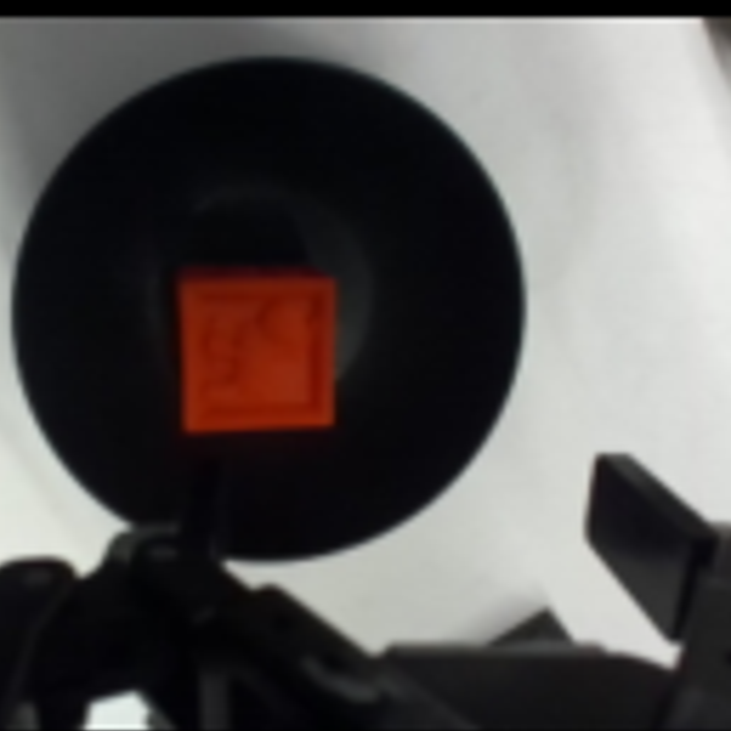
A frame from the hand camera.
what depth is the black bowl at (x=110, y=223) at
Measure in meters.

about 0.251 m

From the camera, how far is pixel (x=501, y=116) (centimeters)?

about 29.1 cm

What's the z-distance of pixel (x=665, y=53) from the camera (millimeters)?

about 297 mm

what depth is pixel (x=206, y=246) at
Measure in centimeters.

about 27.8 cm

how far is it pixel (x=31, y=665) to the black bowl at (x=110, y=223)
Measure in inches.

about 7.9 in

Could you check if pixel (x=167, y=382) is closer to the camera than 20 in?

yes

